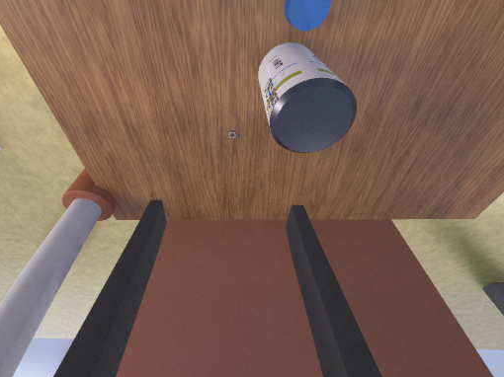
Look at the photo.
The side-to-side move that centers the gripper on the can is 54 millimeters right.
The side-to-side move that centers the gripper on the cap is 70 millimeters right.
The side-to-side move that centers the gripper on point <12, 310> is 247 millimeters left.
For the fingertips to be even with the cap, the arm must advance 164 millimeters.
